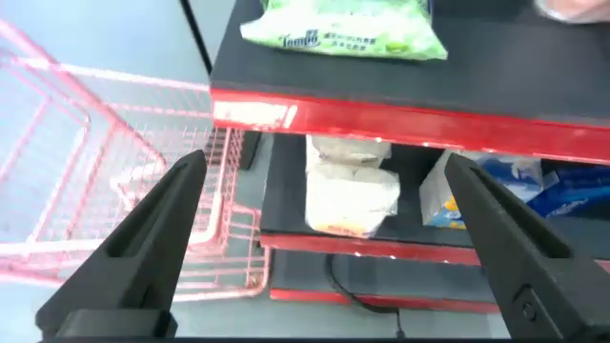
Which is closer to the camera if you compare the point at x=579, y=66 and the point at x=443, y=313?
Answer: the point at x=579, y=66
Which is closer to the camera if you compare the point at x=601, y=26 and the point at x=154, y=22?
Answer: the point at x=601, y=26
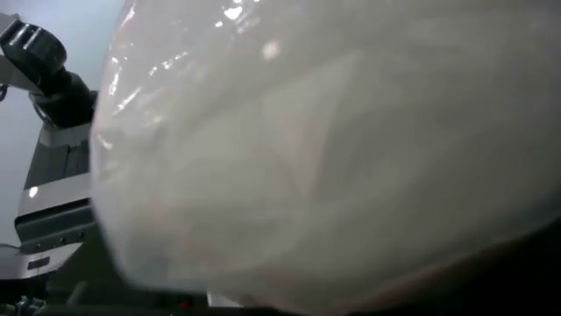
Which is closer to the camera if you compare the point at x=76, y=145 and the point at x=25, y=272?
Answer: the point at x=25, y=272
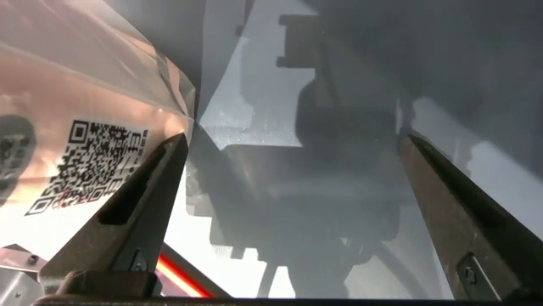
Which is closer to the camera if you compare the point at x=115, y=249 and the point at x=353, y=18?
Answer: the point at x=115, y=249
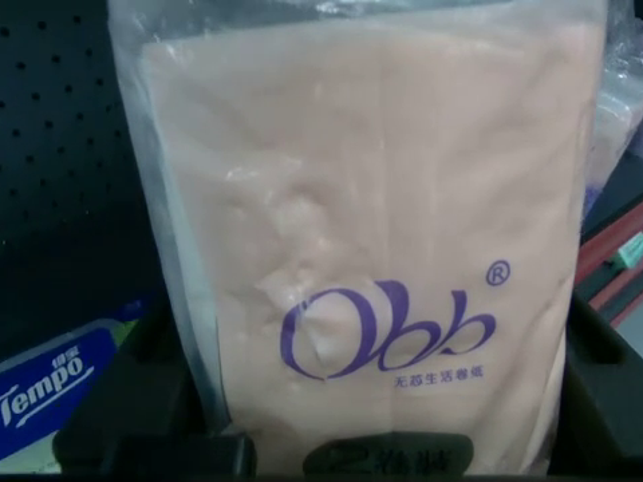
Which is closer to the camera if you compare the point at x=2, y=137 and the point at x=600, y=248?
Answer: the point at x=2, y=137
